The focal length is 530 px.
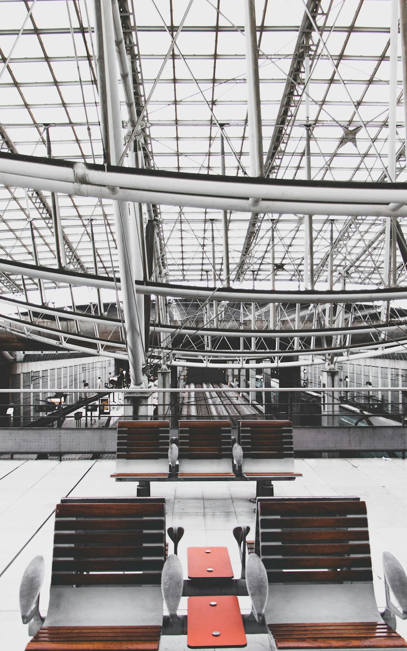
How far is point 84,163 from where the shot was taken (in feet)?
14.1

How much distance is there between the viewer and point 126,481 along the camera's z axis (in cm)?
592

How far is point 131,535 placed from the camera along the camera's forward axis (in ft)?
10.0

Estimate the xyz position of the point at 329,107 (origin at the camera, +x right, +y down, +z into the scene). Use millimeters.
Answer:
(3984, -6881, 16570)

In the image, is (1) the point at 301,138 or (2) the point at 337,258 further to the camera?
(2) the point at 337,258

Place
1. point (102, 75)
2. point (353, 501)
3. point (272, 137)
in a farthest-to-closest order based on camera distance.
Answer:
point (272, 137) → point (102, 75) → point (353, 501)

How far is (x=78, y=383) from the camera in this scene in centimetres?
3876

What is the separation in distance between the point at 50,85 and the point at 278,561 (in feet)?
50.9

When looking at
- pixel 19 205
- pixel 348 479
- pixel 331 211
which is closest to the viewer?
pixel 331 211

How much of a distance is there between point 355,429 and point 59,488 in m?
4.93

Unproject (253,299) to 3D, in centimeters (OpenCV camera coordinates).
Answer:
(83, -43, 859)

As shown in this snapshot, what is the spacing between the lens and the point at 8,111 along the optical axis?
16197 millimetres

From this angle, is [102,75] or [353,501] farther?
[102,75]

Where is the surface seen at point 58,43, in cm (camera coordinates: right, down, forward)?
(-375, -729, 1370)

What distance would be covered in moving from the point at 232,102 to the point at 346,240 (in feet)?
20.9

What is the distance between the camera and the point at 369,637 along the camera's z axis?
2.65 meters

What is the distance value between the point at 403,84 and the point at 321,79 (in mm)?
9578

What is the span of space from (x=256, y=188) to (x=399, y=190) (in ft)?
4.50

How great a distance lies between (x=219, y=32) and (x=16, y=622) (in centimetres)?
1401

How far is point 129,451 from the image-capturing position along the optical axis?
20.9 ft

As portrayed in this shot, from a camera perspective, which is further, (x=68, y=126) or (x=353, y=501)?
(x=68, y=126)

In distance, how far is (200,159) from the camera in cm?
1970

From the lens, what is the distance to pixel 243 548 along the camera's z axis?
11.1 feet
